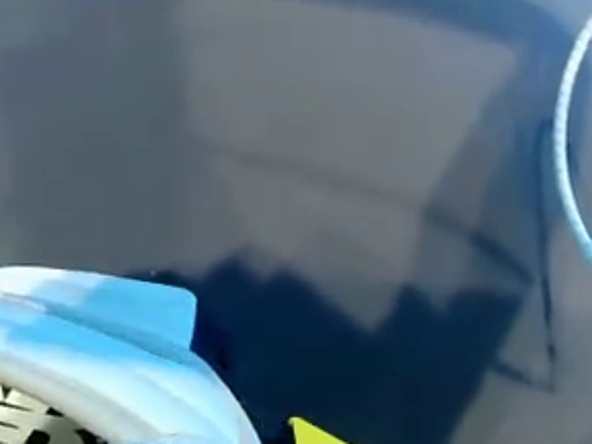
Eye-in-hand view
The distance from the camera to the point at (445,430) is 244 mm.
Measured point to point, the point at (389,105) and the point at (416,257) are 106 mm apart.
From the camera, the point at (389,105) is more distant than the point at (77,77) by 42 mm.
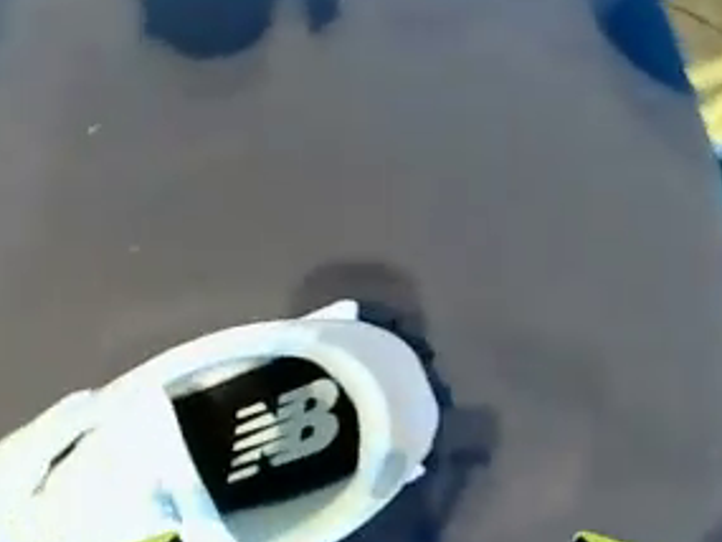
The distance from the camera to the point at (163,140) is 291 mm.
Measured point to point, the point at (72,132) and the point at (348,279) are 197 mm apart.
From the camera, the point at (578,3) is more distant than the point at (447,312) by 50 mm.
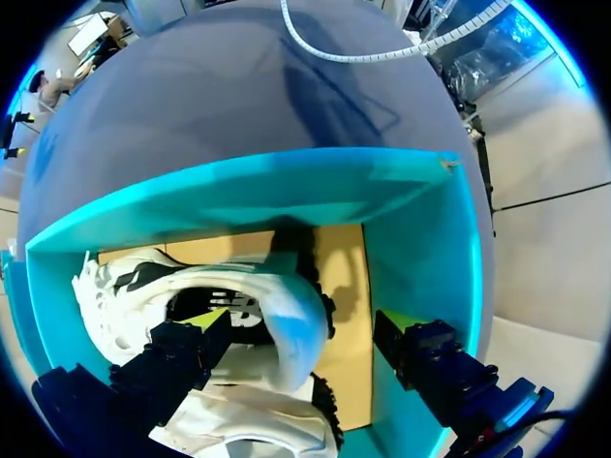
The distance from the camera to the point at (276,319) is 77 mm.
Measured point to point, the point at (259,93) and the point at (321,172) are 223 mm apart.
From the camera, the point at (233,379) is more distant than the point at (470,322) by 31 mm.
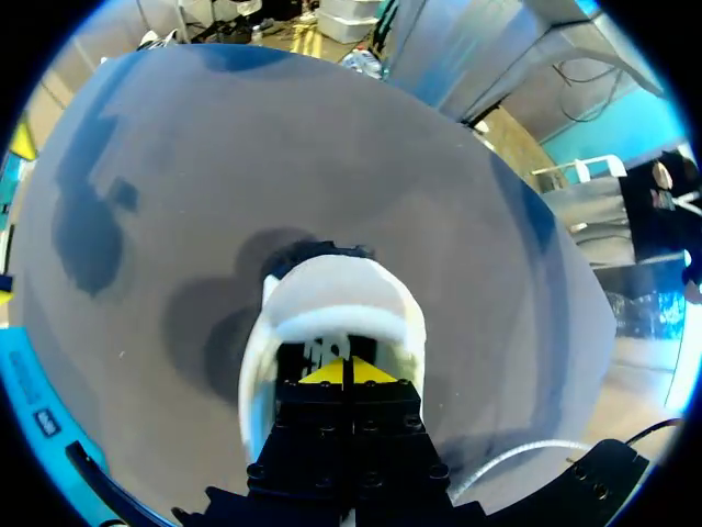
The distance from the camera to the point at (330,242) is 179 mm.
Measured point to point, the point at (422,172) and the point at (153,233) are 259 mm apart.
